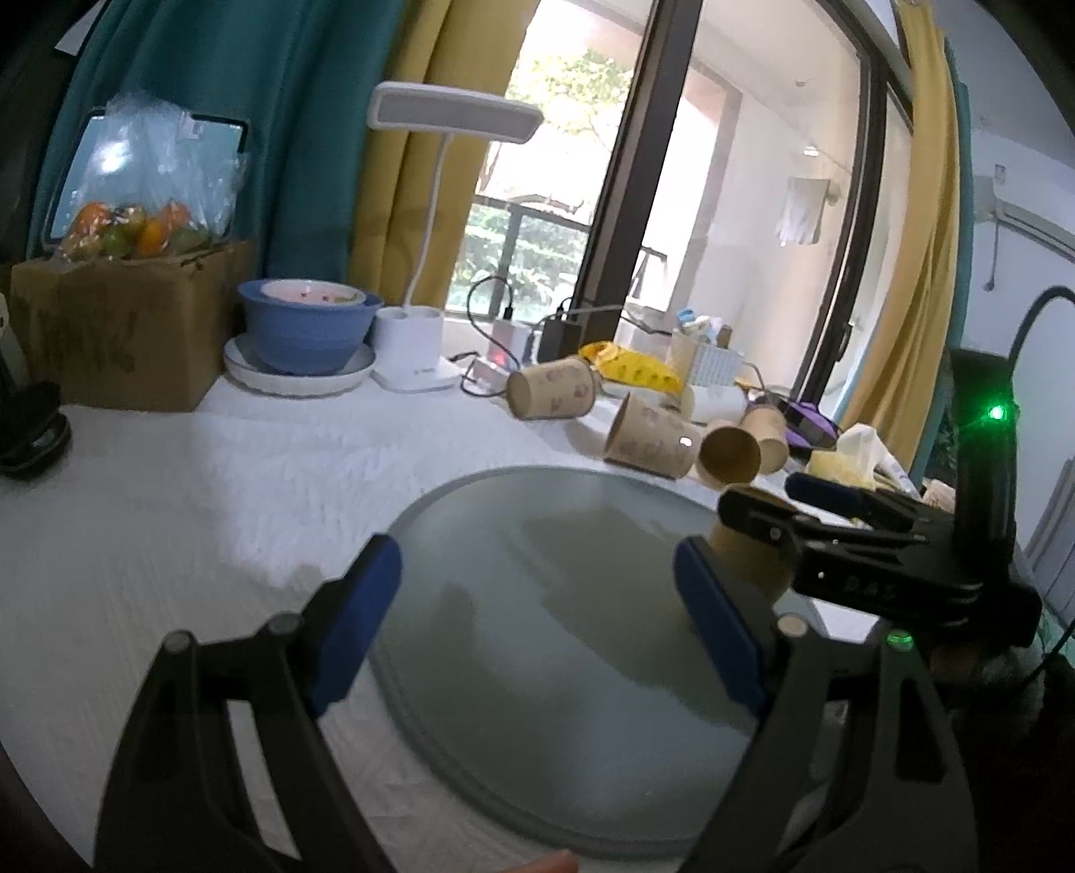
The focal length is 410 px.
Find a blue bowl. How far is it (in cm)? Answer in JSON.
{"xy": [296, 338], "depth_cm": 33.6}
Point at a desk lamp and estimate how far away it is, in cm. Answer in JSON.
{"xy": [408, 332], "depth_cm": 45.4}
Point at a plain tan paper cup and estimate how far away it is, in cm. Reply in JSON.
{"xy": [647, 438], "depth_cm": 38.0}
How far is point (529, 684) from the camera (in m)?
0.165
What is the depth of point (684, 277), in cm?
202.7
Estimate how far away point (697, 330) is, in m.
0.602
